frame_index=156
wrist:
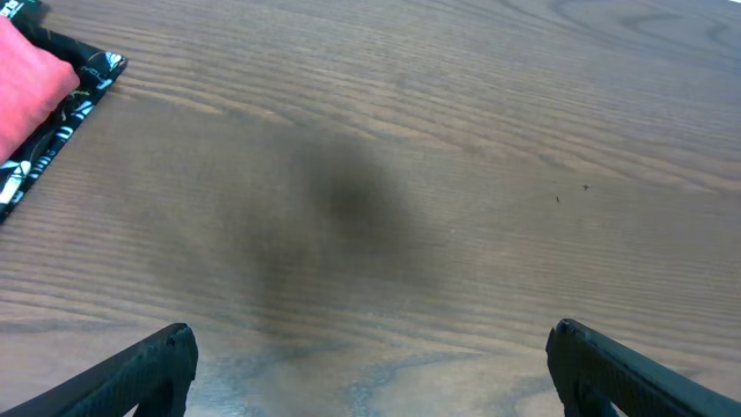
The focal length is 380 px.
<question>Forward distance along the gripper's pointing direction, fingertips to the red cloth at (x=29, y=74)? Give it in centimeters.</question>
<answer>18.5 centimeters</answer>
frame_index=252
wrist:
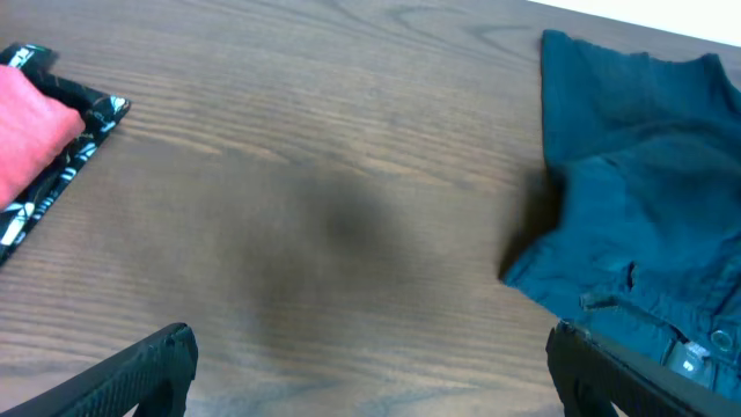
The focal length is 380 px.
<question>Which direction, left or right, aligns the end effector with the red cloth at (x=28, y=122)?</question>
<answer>left</answer>
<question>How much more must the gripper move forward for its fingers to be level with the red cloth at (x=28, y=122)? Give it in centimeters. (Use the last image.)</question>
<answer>18.1 centimeters</answer>
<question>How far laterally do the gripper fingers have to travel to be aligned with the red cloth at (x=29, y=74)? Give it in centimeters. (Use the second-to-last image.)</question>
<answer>left: 22.3 centimeters</answer>
